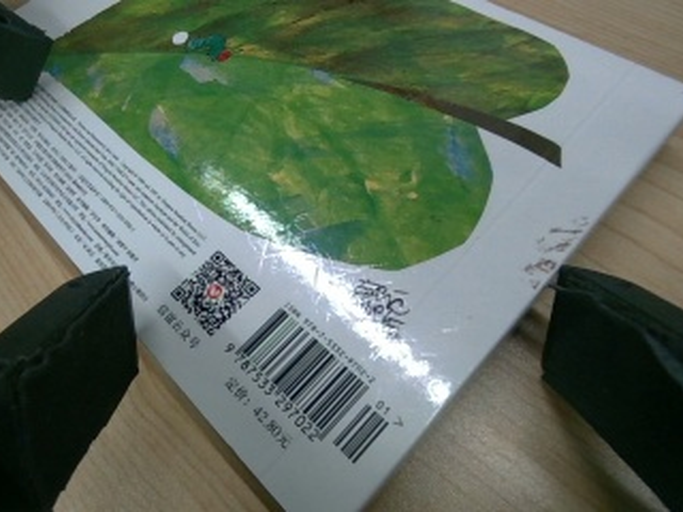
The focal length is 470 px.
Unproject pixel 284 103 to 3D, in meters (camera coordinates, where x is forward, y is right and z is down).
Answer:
(0.114, -0.014, -0.038)

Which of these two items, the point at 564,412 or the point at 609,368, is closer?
the point at 609,368

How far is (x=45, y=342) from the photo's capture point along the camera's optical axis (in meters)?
0.057

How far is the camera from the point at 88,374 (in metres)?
0.065

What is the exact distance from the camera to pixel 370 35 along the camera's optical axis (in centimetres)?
12.6

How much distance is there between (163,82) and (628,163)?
11.9cm

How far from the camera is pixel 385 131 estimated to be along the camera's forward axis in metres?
0.105

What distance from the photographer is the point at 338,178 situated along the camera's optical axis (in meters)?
0.100

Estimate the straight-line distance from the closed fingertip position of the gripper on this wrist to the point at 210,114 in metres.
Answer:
0.057

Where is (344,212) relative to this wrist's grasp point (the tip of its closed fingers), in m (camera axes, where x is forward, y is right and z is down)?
(-0.017, 0.002, -0.016)

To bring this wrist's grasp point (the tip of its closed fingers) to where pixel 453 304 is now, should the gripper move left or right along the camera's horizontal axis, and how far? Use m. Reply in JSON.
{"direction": "right", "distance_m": 0.021}

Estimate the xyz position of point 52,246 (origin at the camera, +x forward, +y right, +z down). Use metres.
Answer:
(0.132, -0.087, -0.003)

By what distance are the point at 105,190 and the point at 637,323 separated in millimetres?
118

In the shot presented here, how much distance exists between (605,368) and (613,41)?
0.396ft

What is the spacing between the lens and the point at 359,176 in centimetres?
10.0

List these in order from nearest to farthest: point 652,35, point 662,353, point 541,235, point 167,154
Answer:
point 662,353
point 541,235
point 167,154
point 652,35

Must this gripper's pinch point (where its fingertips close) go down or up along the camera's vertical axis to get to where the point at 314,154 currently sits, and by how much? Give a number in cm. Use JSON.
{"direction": "up", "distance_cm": 2.9}

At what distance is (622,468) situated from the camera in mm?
95

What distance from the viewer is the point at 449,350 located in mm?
81

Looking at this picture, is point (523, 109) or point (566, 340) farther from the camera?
point (523, 109)

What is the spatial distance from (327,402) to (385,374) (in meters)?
0.012

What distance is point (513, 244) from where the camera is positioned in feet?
0.293

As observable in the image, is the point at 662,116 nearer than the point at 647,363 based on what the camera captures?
No

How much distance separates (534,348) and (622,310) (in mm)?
36

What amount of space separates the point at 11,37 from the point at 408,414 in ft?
0.469

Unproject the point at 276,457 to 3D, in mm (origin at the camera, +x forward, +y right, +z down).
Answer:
(87, -12, 38)

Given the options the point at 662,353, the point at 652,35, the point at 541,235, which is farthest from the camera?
the point at 652,35
